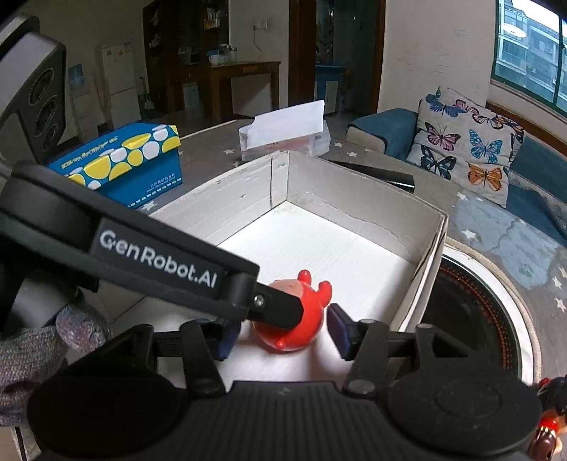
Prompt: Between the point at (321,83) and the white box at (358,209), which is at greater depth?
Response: Farther: the point at (321,83)

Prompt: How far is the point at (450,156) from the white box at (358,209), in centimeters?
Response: The distance is about 126.5 cm.

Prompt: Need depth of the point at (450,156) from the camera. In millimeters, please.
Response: Depth: 1140 mm.

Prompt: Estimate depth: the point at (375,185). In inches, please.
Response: The point at (375,185) sits about 9.7 in away.

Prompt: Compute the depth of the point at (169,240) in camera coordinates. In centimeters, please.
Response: I'd say 6.5 cm.

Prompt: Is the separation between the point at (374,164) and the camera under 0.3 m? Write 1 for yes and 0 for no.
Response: 0

